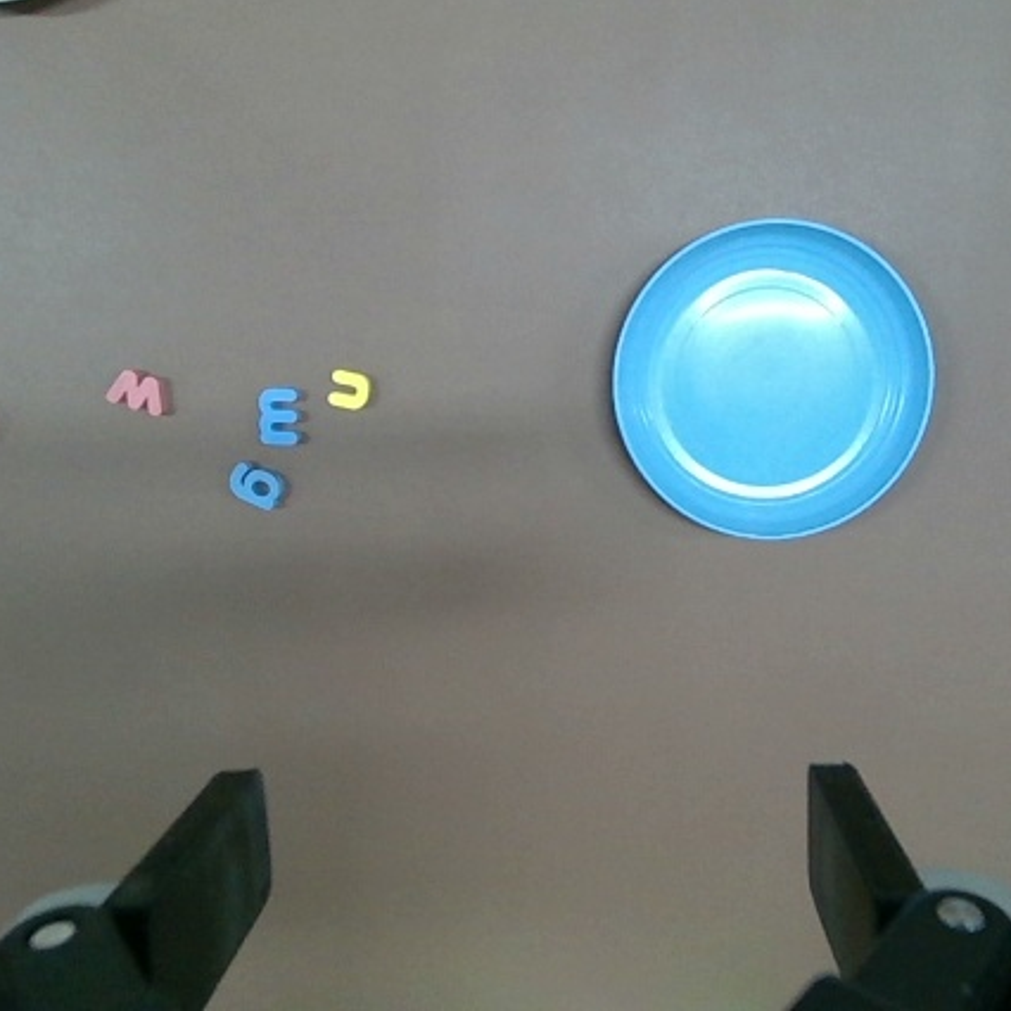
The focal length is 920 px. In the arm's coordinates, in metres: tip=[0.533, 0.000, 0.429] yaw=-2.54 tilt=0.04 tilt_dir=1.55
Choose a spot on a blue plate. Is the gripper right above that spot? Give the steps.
Blue plate: at (772, 376)
Where the gripper would land: (591, 441)
Offset right in the picture ≈ 0.115 m
Offset up in the picture ≈ 0.041 m
Picture right, in the arm's axes = (cos(yaw), sin(yaw)) = (cos(-2.54), sin(-2.54)) = (-0.824, -0.566)
Picture up, in the arm's axes = (-sin(yaw), cos(yaw)) = (0.566, -0.824)
Move = offset right * picture right + offset up * picture up = 0.115 * (-0.824, -0.566) + 0.041 * (0.566, -0.824) = (-0.072, -0.099) m
New position = tip + move = (0.533, 0.000) + (-0.072, -0.099) = (0.461, -0.099) m
Length of the move = sqrt((-0.072)^2 + (-0.099)^2) = 0.122 m
Lined up (within 0.02 m)? 0.122 >= 0.02, so no
